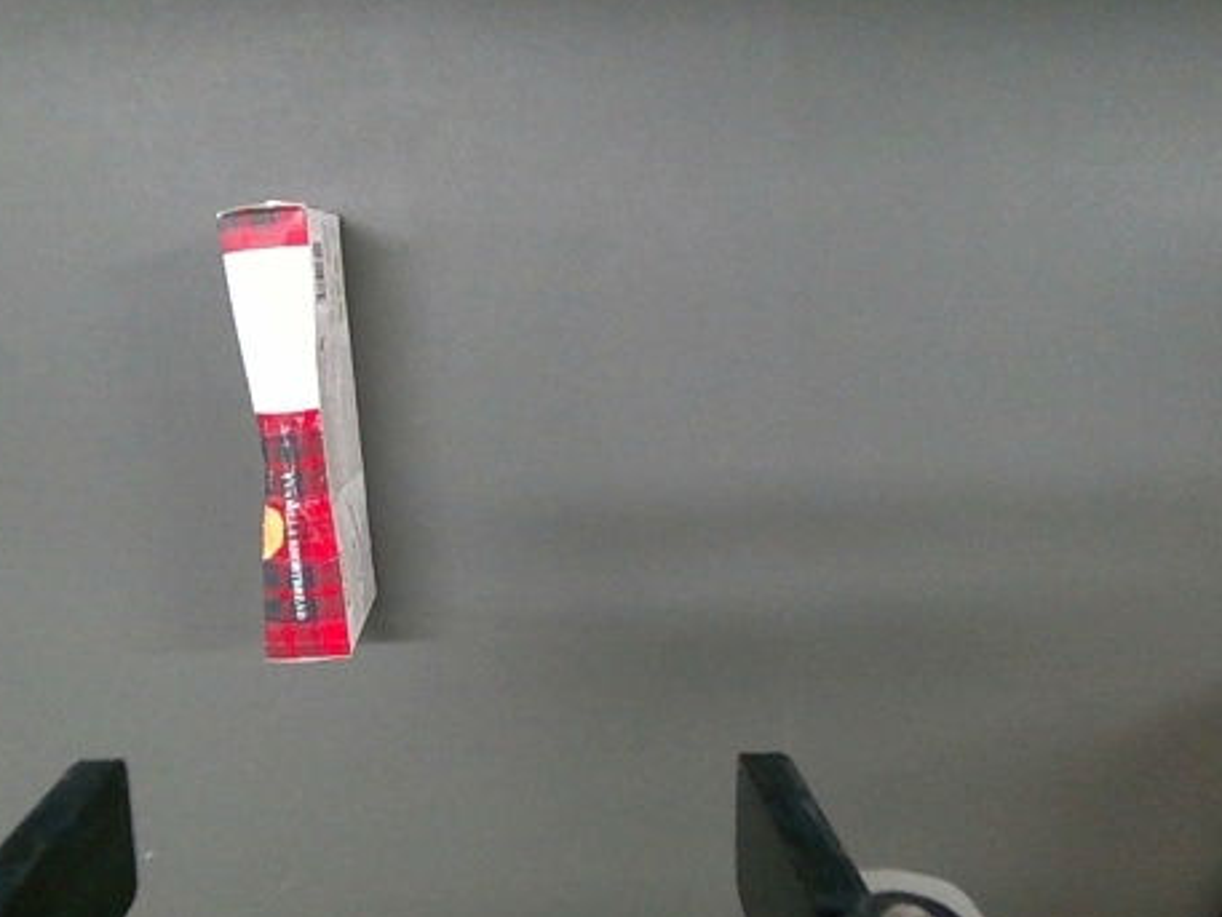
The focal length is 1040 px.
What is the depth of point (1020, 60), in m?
0.499
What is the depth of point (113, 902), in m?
0.134
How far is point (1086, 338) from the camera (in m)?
0.525
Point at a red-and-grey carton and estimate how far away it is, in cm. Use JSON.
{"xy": [300, 434], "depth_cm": 45.9}
